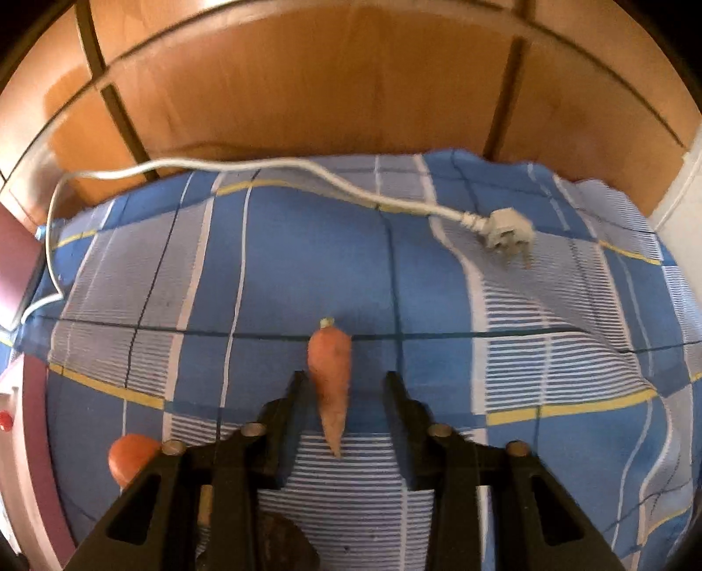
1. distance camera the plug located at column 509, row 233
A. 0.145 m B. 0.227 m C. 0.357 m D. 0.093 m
A
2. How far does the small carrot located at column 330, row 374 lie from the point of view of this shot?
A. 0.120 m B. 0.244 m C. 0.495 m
A
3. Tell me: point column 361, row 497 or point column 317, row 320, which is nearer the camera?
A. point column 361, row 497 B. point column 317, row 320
A
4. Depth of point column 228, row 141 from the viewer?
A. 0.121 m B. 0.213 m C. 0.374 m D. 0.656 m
B
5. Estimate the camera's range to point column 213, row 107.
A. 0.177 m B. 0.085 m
A
